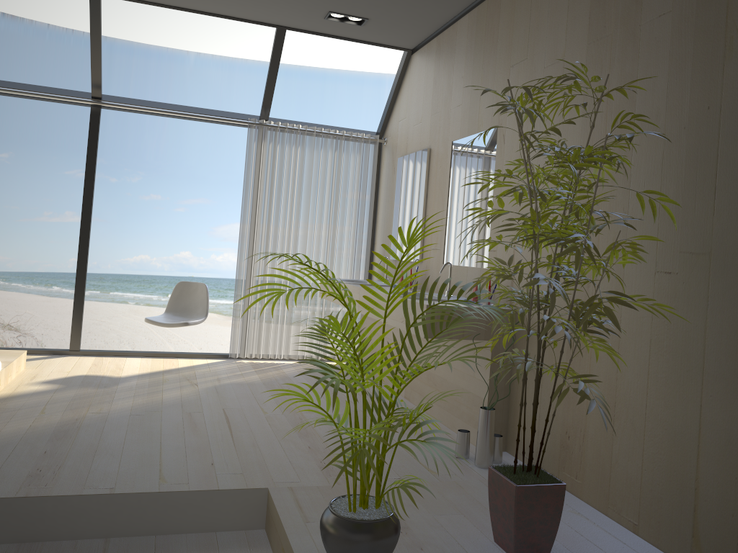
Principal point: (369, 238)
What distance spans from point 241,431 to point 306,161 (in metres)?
2.83

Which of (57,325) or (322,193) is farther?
(57,325)

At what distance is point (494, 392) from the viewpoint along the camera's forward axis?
10.4ft

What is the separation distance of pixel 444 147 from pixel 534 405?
262 centimetres

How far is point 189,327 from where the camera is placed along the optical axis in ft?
50.3

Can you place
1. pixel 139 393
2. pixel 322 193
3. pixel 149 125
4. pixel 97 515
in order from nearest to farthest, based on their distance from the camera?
1. pixel 97 515
2. pixel 139 393
3. pixel 322 193
4. pixel 149 125

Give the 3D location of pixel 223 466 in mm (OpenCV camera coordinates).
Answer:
(-665, 1039, 2905)

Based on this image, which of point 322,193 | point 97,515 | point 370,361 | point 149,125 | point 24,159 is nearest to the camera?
point 370,361

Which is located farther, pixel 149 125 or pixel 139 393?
pixel 149 125

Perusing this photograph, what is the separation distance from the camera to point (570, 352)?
2997 millimetres

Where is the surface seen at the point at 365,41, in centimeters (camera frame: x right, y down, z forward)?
(-3, -162, 525)

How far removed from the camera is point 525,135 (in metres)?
2.24

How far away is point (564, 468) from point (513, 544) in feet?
2.86

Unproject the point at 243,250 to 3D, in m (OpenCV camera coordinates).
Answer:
(-1.07, 0.11, 5.48)

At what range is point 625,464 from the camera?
2.59 metres

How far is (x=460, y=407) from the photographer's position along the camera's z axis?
373cm

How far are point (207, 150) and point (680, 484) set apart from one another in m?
14.4

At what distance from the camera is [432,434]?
3.69 metres

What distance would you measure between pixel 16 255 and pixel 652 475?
14.4m

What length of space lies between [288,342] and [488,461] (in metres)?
2.78

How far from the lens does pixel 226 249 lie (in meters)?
15.5

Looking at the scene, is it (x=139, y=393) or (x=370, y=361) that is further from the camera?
(x=139, y=393)

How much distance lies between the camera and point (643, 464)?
2.49 meters
